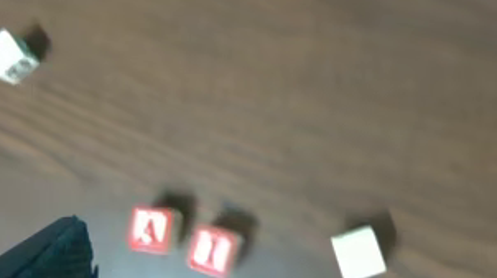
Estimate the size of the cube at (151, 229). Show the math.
Real size ≈ 3.6 cm
Edge pixels: (128, 226), (174, 232)
Apparent size = √((174 − 128)² + (232 − 226)²) = 46 px
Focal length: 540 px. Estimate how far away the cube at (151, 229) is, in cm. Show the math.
Distance = focal length × real size / apparent size = 540 × 3.6 / 46 = 42.3 cm
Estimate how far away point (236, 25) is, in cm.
47.5
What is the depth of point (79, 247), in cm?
9.1
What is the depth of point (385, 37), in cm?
45.5
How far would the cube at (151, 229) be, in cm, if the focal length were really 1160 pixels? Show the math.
Distance = focal length × real size / apparent size = 1160 × 3.6 / 46 = 90.8 cm
